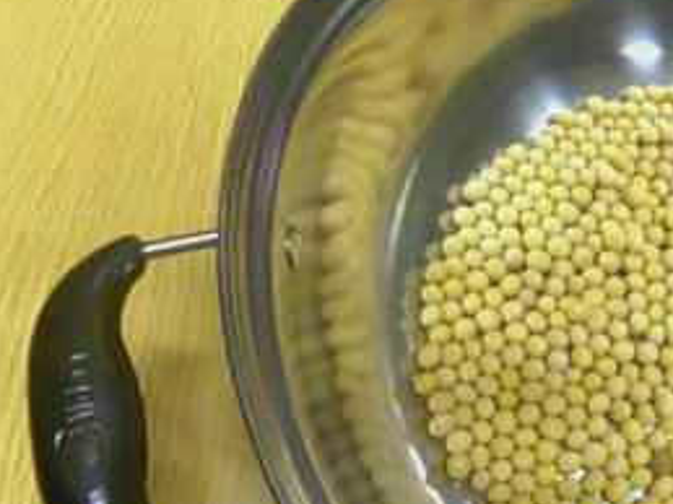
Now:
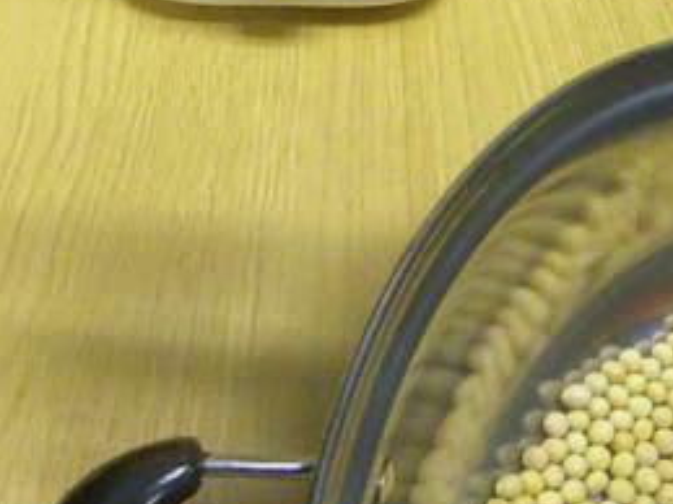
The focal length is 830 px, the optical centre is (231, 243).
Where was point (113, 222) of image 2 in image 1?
[138, 53]
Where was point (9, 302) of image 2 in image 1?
[57, 111]
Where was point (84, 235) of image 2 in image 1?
[116, 63]
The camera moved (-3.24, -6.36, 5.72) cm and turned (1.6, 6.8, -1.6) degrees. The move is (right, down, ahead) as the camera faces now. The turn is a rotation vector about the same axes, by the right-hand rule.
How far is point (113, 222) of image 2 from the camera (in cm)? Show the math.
In image 1: (138, 53)
Lens distortion: too large to triangulate
Depth by eye ≈ 22.8 cm
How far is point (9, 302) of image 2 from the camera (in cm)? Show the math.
In image 1: (57, 111)
Lens distortion: too large to triangulate
Depth by eye ≈ 21.4 cm
